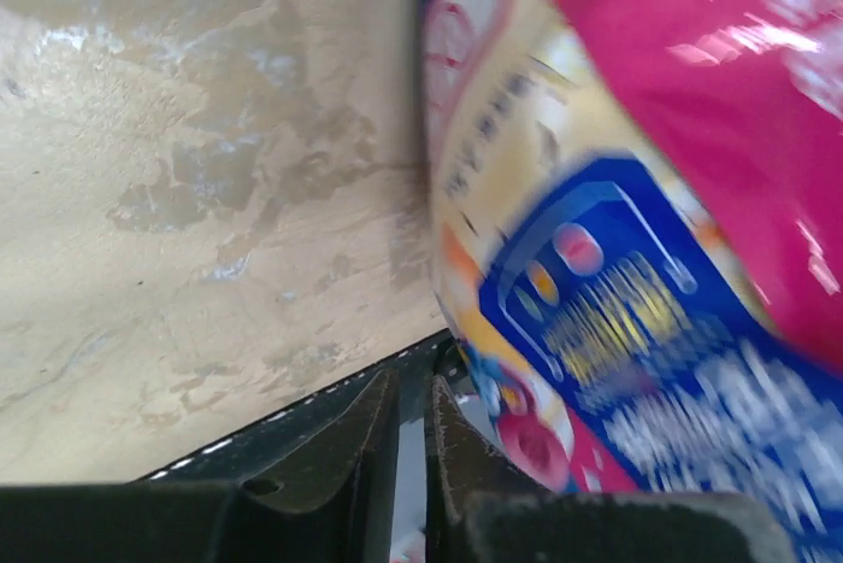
end effector advance needed to reach the food bag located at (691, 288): 1.1 centimeters.
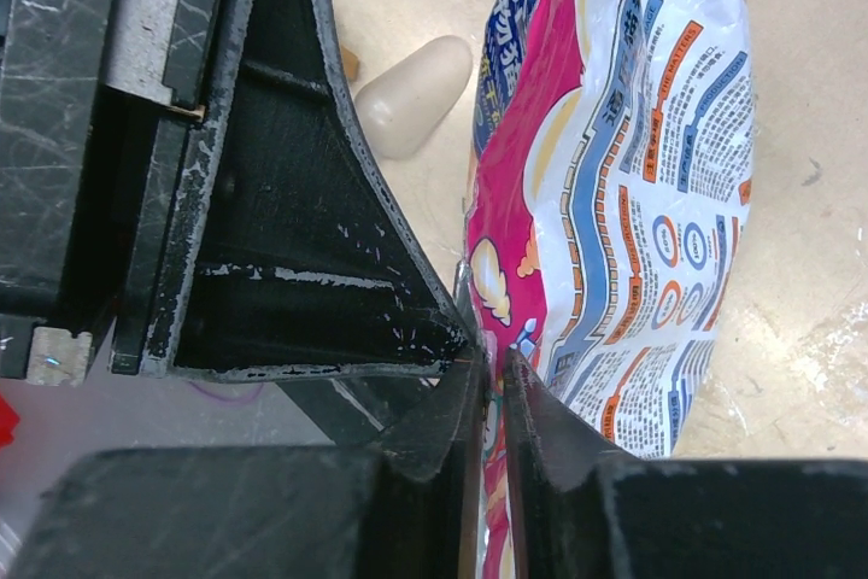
end effector advance needed to reach the food bag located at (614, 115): 8.7 centimeters.
